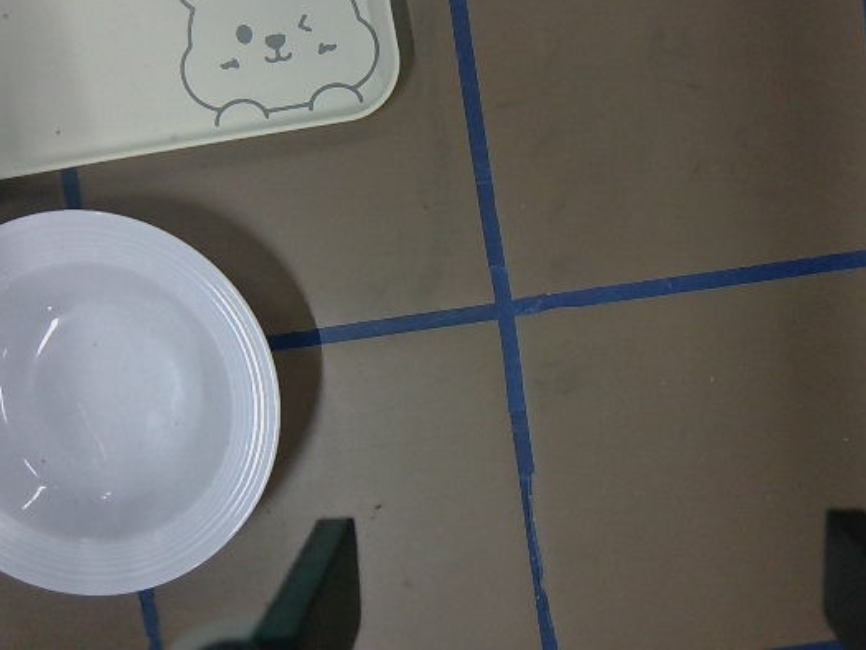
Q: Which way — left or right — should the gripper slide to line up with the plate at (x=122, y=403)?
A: left
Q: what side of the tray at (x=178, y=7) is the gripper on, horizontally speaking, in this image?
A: right
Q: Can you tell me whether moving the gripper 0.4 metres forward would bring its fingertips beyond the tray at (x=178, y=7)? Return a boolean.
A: true
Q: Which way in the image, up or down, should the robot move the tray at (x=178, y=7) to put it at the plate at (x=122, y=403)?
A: down
